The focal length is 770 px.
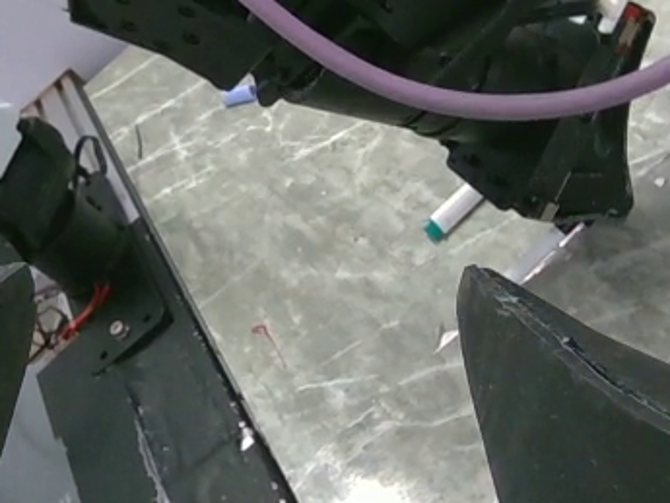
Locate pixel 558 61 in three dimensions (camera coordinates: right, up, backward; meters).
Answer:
(0.089, 0.077, -0.310)

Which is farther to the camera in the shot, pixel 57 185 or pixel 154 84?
pixel 154 84

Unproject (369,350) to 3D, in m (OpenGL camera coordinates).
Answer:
(0.019, -0.056, -0.444)

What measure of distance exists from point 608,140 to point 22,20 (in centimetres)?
60.6

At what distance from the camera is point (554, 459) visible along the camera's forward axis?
0.104 meters

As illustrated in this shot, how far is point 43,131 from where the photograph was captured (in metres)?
0.500

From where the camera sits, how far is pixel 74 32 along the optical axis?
2.513 feet

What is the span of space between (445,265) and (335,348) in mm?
81

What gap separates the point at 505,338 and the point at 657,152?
338 mm

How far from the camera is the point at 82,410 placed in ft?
1.699

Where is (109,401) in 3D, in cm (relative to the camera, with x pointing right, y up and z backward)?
(-15.2, -10.1, -51.2)

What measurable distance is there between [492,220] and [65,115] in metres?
0.482

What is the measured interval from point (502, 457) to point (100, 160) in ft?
1.969

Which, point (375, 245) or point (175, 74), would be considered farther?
point (175, 74)

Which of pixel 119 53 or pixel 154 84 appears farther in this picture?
pixel 119 53

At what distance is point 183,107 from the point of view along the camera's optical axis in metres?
0.656

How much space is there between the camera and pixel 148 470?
18.31 inches

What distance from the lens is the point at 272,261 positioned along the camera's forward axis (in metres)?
0.514

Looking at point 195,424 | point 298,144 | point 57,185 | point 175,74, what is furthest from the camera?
point 175,74

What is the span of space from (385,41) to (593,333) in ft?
0.568

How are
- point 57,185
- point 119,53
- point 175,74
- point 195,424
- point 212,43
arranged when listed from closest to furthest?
point 212,43
point 195,424
point 57,185
point 175,74
point 119,53

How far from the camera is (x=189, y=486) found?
0.449 metres

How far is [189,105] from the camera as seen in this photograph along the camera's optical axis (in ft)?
2.141
